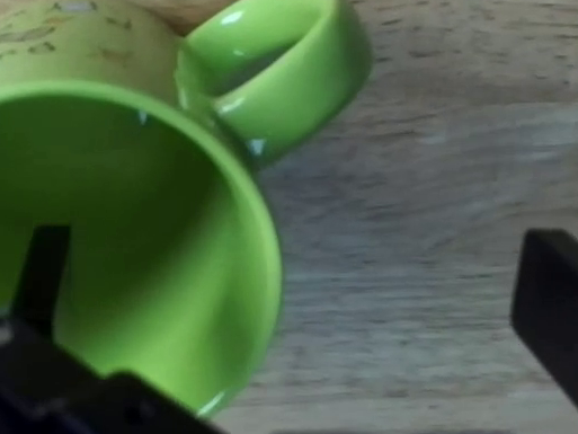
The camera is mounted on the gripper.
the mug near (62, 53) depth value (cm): 15.7
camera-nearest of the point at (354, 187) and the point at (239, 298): point at (239, 298)
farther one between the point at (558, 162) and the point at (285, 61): point at (558, 162)
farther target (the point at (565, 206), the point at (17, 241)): point at (565, 206)
